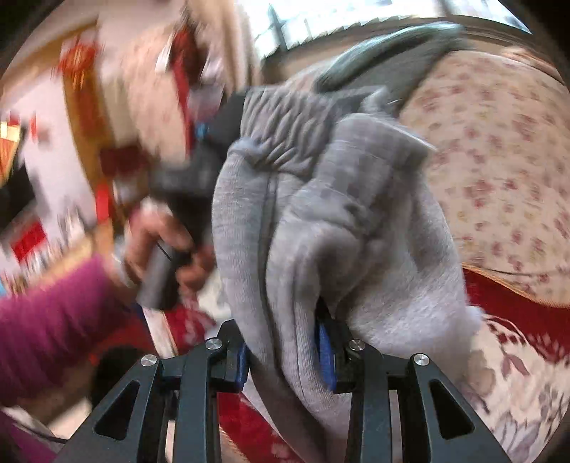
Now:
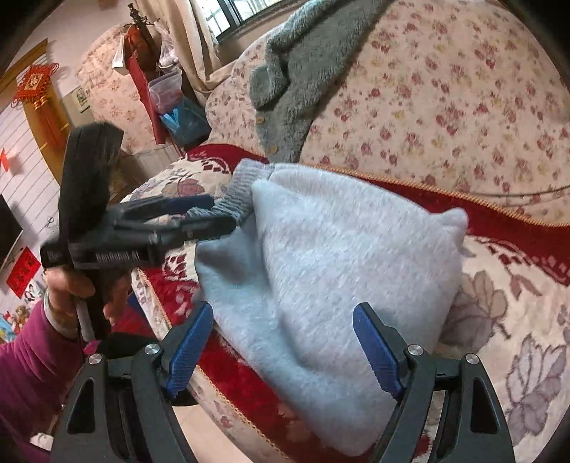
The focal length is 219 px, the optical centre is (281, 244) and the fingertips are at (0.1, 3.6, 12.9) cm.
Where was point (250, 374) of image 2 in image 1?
[252, 413]
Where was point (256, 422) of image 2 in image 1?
[248, 455]
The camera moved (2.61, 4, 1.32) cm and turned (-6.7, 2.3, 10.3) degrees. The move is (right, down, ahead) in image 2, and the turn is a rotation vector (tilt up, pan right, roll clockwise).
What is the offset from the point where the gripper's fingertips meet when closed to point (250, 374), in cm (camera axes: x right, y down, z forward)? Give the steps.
In image 1: (252, 413)
Lens distortion: too large to triangulate
Depth by eye ≈ 22.7 cm
Right of the camera ≈ -3.6 cm
Down from the camera ≈ 15.4 cm
From the fingertips = (right, down, depth) − fingertips = (-3.6, 15.4, 22.7) − (0.1, 3.6, 12.9) = (-3.7, 11.8, 9.8) cm
Would the fingertips close on that exact spot? no
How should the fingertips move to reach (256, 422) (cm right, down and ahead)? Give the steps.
In image 1: (248, 455)
Lens distortion: too large to triangulate
Depth by eye ≈ 18.5 cm
Right of the camera ≈ -2.8 cm
Down from the camera ≈ 20.0 cm
From the fingertips = (right, down, depth) − fingertips = (-2.8, 20.0, 18.5) − (0.1, 3.6, 12.9) = (-2.9, 16.4, 5.6) cm
Would the fingertips close on that exact spot? no
